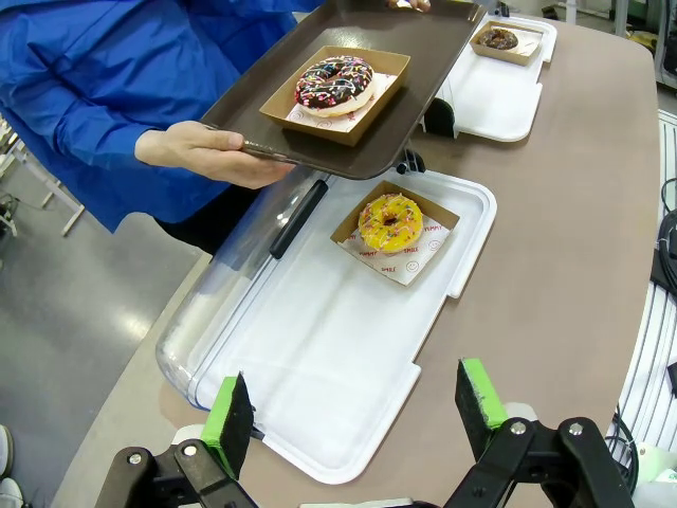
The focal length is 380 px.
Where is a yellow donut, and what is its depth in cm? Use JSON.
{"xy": [391, 221], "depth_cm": 54.6}
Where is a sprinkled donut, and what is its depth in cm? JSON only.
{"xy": [336, 85], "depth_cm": 39.8}
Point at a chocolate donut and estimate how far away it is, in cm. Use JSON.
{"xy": [497, 37], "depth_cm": 69.9}
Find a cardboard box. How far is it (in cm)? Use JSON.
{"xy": [384, 62], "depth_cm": 43.3}
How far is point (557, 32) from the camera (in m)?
0.707
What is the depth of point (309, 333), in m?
0.520
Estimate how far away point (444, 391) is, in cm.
43.6
